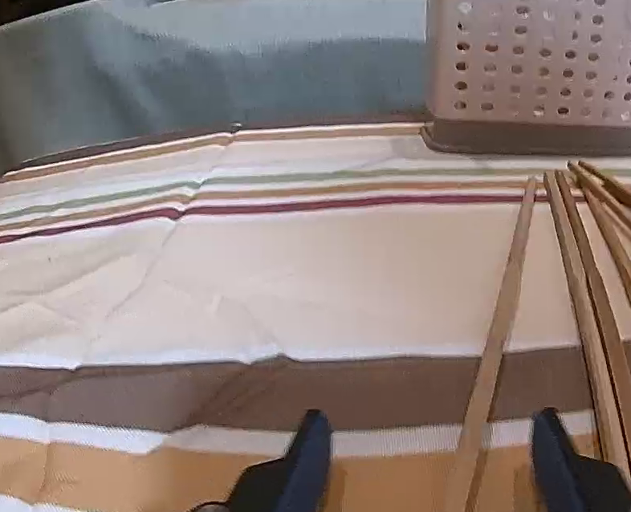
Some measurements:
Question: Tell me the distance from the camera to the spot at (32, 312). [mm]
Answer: 210mm

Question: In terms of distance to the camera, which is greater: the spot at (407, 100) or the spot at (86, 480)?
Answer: The spot at (407, 100)

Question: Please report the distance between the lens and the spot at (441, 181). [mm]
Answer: 290mm

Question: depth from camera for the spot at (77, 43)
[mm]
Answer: 538mm

